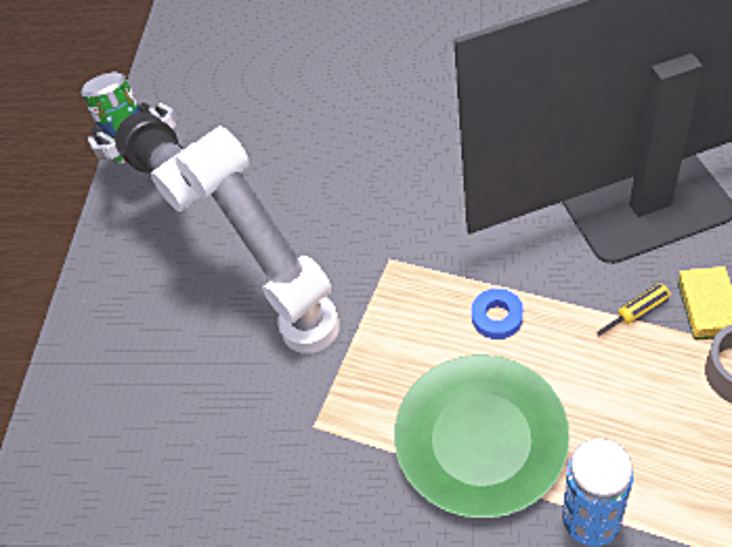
Between point (x=179, y=11) and point (x=439, y=348), which is nearer the lens?
A. point (x=179, y=11)
B. point (x=439, y=348)

B

distance from the sponge at (x=707, y=300) to the monitor at (x=659, y=84)?
A. 3 in
B. 23 in
C. 12 in
D. 6 in

C

how far away is the monitor at (x=659, y=84) from the camera in this shot
A. 14 in
B. 24 in
C. 42 in

C

